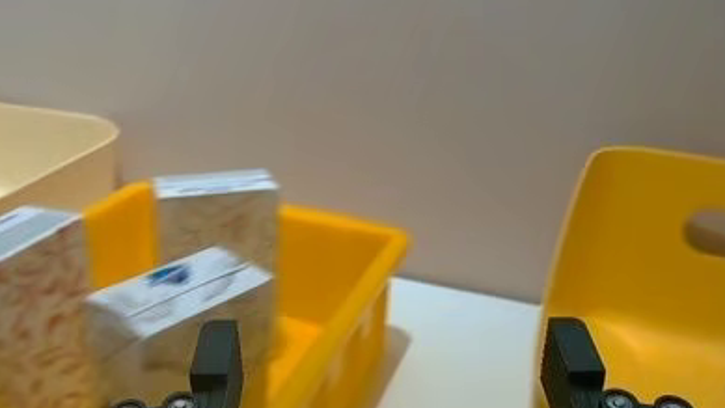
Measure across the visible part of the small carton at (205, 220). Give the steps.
Physical size ≈ 5.9 cm
Endpoints: (157, 220), (276, 220)
Size in pixels = 276 - 157 = 119 px
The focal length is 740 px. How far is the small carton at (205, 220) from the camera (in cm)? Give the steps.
Depth = focal length · physical size / size in pixels = 740 · 5.9 / 119 = 36.7 cm
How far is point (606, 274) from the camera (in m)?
0.455
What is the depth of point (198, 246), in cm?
36.6
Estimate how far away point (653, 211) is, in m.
0.437
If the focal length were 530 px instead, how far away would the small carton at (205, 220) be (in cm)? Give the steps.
Depth = focal length · physical size / size in pixels = 530 · 5.9 / 119 = 26.3 cm
